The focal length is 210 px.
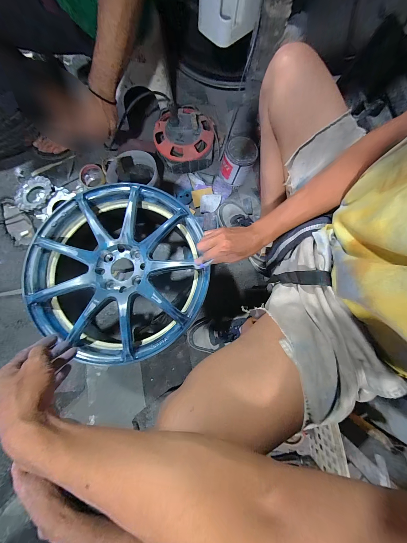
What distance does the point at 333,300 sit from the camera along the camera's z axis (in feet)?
1.04

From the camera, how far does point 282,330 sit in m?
0.33

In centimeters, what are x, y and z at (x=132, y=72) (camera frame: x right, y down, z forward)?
(-21.2, -59.5, 61.8)

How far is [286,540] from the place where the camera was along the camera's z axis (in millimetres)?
144

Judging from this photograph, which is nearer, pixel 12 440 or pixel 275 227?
pixel 12 440

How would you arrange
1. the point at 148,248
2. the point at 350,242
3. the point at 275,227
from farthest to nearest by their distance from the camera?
the point at 148,248 > the point at 275,227 > the point at 350,242

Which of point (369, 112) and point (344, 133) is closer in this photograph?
point (344, 133)

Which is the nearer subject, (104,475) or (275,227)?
(104,475)

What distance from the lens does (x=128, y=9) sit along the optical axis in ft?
1.30

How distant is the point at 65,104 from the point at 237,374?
0.95 metres

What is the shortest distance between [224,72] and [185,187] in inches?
18.66

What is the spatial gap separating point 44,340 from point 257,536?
347 millimetres

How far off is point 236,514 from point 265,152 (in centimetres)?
58.6

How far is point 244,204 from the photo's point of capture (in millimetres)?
752

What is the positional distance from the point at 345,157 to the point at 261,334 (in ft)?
1.02

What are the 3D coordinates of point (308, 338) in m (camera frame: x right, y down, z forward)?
(0.156, 0.100, 0.310)

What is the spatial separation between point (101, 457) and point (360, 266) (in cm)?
31.8

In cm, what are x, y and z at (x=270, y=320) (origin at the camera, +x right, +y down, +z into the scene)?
(11.9, 8.7, 36.6)

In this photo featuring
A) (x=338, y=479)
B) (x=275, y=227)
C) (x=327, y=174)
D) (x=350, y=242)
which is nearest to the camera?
(x=338, y=479)

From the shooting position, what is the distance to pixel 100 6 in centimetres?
38.3

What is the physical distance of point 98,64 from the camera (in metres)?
0.45

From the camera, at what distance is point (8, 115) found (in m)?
0.63

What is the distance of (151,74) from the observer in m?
0.64
